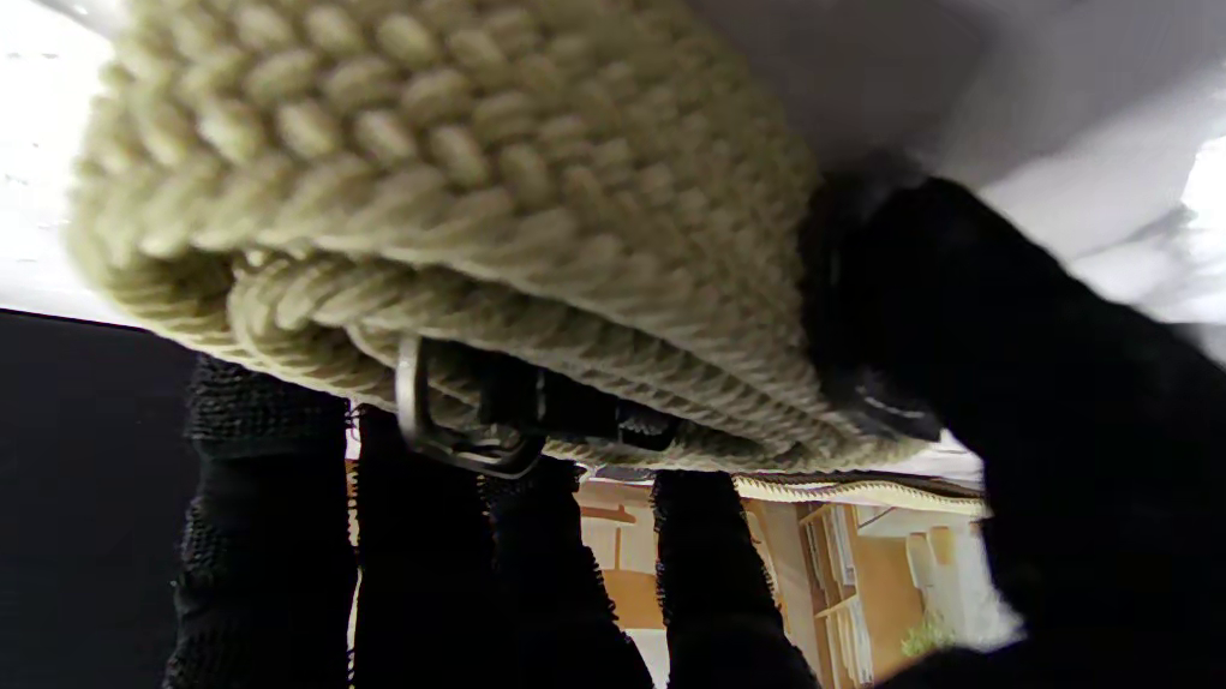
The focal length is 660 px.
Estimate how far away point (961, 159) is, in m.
0.085
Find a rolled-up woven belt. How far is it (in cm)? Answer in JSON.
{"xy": [437, 141], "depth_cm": 4.9}
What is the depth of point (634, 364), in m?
0.066
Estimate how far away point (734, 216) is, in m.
0.063
